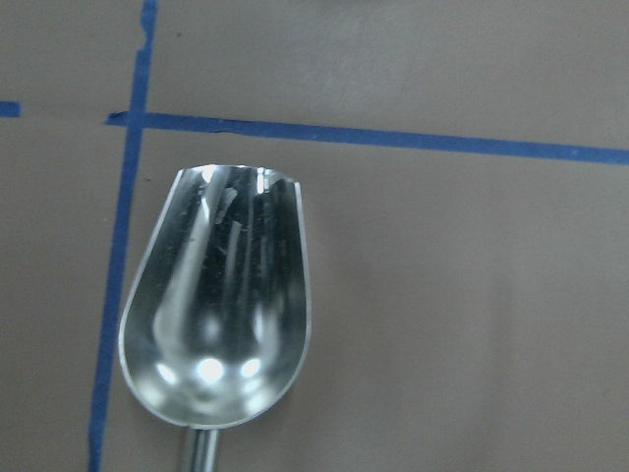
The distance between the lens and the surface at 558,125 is 11.8 in.
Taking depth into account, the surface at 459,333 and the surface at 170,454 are 7.6 in apart.
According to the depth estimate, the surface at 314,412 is 11.0 in from the camera.
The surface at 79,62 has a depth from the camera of 11.4 in.
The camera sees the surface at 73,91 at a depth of 11.3 in.
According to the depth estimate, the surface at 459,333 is 11.3 in from the camera.
